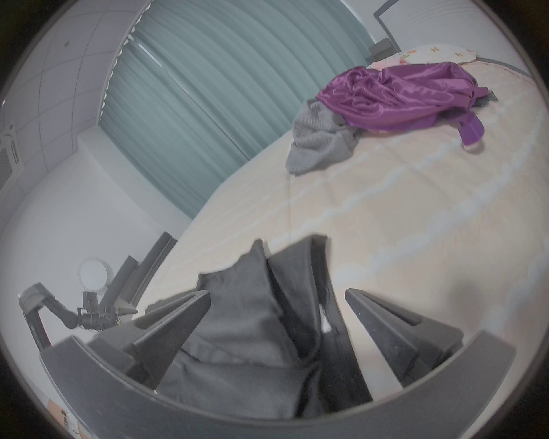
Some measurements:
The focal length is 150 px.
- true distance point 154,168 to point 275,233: 256.2 centimetres
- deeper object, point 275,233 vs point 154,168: point 154,168
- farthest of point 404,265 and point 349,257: point 349,257
